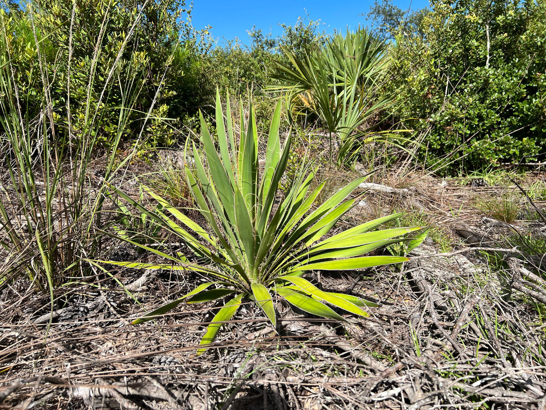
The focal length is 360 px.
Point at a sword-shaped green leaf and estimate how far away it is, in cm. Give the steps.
Pixel: (354, 263)
Opposite edges: (297, 268), (408, 258)
Apparent size = sqrt((408 - 297)^2 + (268 - 258)^2) = 111 px
True size ≈ 27.4 cm
Depth = focal length * true size / apparent size = 360 * 27.4 / 111 = 88.9 cm
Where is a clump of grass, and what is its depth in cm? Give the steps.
Pixel: (500, 207)
Opposite edges: (475, 203), (519, 209)
Apparent size = sqrt((519 - 475)^2 + (209 - 203)^2) = 44 px
True size ≈ 17.3 cm
Depth = focal length * true size / apparent size = 360 * 17.3 / 44 = 141.5 cm
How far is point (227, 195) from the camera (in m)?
0.908
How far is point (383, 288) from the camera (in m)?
1.038
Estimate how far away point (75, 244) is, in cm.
93.0
